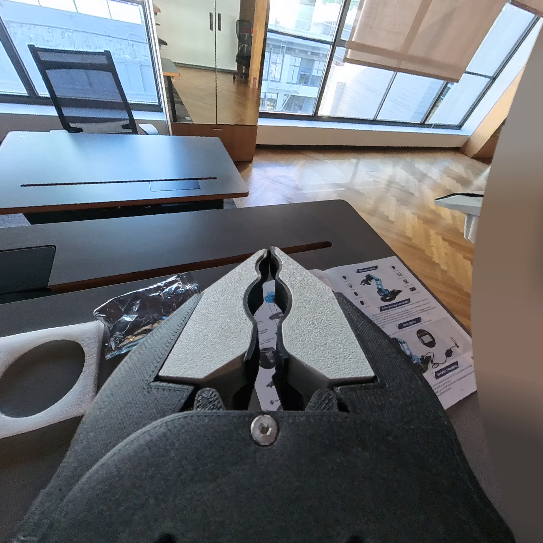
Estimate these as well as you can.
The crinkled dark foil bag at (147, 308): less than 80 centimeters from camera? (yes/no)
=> Yes.
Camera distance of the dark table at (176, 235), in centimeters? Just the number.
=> 48
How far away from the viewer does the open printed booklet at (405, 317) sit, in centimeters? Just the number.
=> 43
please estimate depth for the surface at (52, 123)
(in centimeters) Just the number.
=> 228
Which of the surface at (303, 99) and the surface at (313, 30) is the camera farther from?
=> surface at (303, 99)
